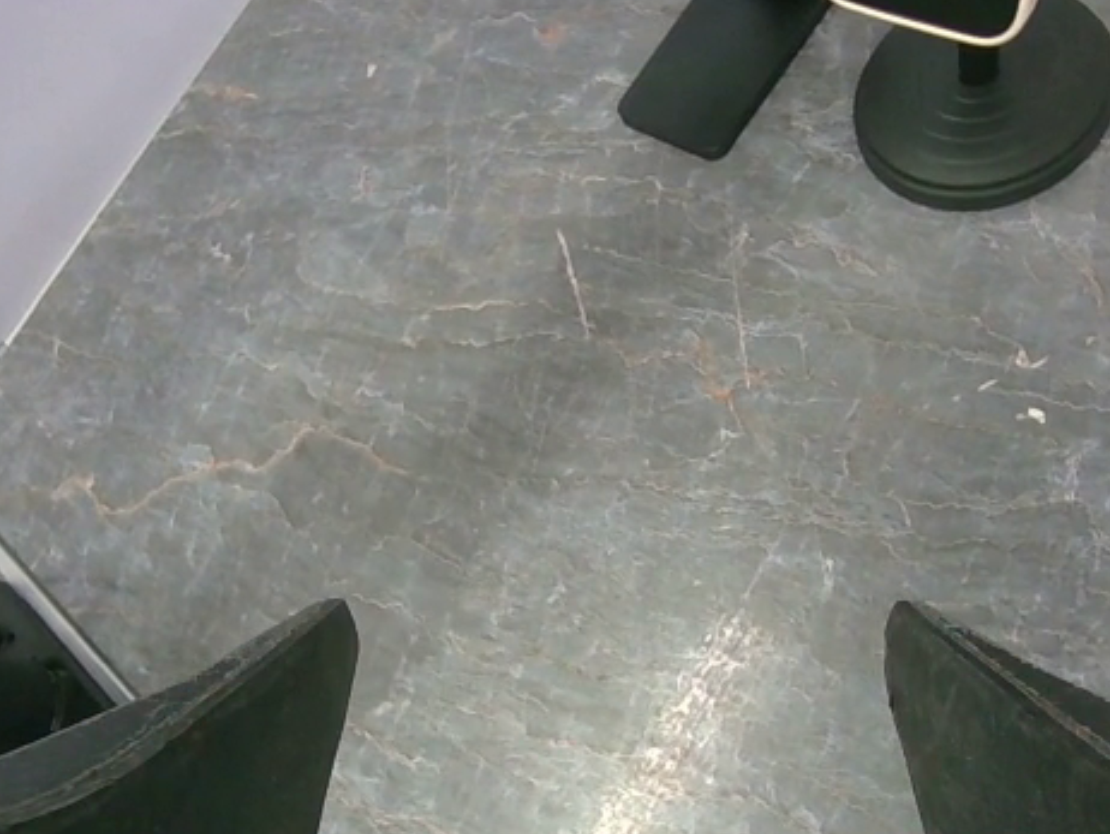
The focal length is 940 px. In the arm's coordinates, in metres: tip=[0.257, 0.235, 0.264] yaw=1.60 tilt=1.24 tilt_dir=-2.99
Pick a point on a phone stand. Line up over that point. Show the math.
Phone stand: pixel (967, 128)
Going straight down, the gripper lands at: (853, 749)
Error right in the picture ≈ 0.078 m
Error up in the picture ≈ 0.259 m
Picture right, in the arm's axes = (cos(yaw), sin(yaw)) = (cos(1.60), sin(1.60)) = (-0.029, 1.000)
Picture up, in the arm's axes = (-sin(yaw), cos(yaw)) = (-1.000, -0.029)
Move = error right · picture right + error up · picture up = 0.078 · (-0.029, 1.000) + 0.259 · (-1.000, -0.029) = (-0.261, 0.070) m
Goal = tip + move = (0.257, 0.235) + (-0.261, 0.070) = (-0.004, 0.305) m
Distance to move = √((-0.261)² + 0.070²) = 0.270 m
Lined up to begin with (within 0.02 m)? 0.270 ≥ 0.02, so no
